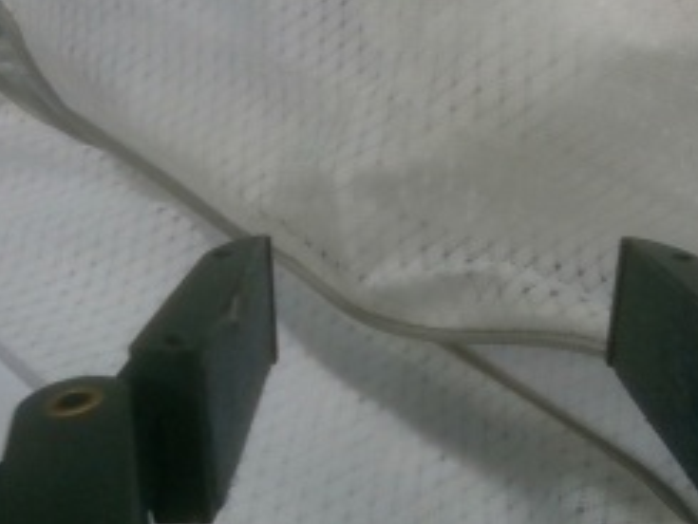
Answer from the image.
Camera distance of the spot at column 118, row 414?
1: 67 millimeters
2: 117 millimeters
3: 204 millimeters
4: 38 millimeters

1

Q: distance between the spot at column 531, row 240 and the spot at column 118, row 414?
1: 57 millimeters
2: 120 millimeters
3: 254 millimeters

2

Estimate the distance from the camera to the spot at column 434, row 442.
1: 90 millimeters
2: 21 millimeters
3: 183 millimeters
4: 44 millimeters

3

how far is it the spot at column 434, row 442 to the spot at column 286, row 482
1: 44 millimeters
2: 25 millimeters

1

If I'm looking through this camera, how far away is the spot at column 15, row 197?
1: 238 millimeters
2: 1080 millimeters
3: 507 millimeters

1

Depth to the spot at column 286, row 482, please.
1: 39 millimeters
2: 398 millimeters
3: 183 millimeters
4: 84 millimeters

3

